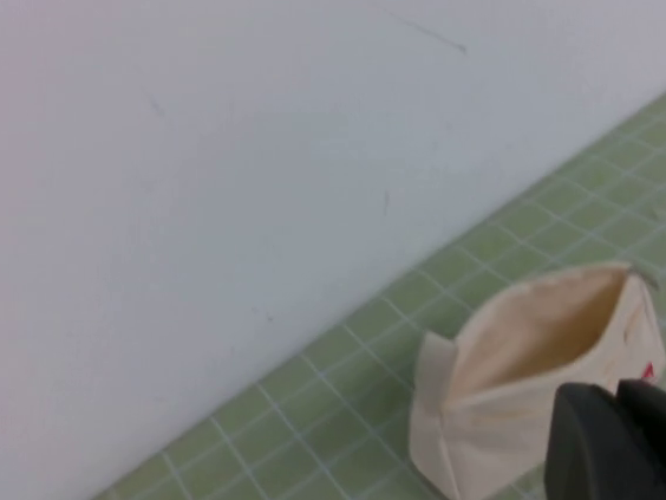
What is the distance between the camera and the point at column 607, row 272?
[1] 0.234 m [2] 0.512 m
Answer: [2]
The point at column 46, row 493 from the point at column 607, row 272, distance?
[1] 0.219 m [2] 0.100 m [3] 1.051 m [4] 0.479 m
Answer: [4]
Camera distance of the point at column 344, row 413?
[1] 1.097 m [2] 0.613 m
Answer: [2]
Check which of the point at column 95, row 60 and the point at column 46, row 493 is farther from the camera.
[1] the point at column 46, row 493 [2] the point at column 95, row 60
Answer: [1]
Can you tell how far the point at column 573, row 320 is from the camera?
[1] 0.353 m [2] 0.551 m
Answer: [2]
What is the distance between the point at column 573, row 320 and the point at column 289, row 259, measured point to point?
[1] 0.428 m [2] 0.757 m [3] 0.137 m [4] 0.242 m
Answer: [4]
